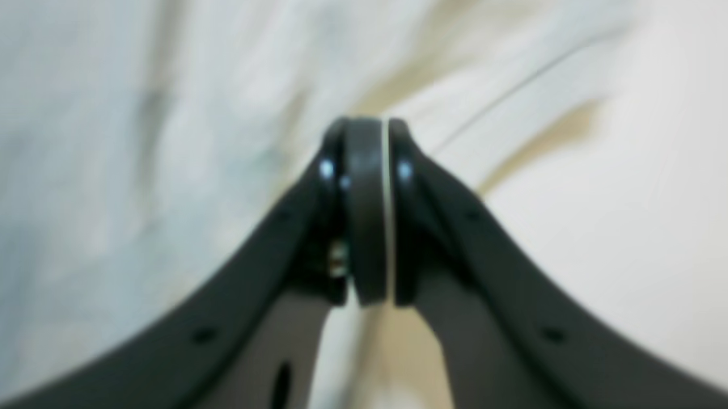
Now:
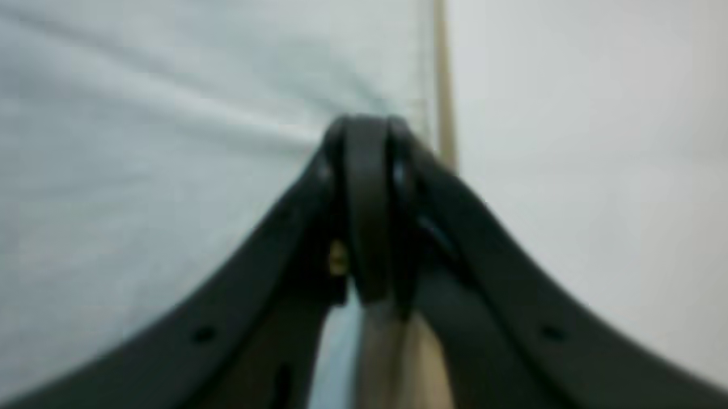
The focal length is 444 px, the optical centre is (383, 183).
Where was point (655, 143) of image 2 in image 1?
out of view
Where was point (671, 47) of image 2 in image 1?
out of view
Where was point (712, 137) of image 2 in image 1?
out of view
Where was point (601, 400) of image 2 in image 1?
on the gripper
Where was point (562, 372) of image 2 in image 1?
on the gripper
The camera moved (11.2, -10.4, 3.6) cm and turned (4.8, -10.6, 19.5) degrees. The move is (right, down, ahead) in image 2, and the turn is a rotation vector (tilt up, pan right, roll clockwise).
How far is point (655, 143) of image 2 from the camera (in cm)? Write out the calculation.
In image 1: out of view, so can't triangulate
Depth ≈ 10.6 cm
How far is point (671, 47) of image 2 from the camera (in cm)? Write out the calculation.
In image 1: out of view, so can't triangulate
Depth ≈ 10.6 cm
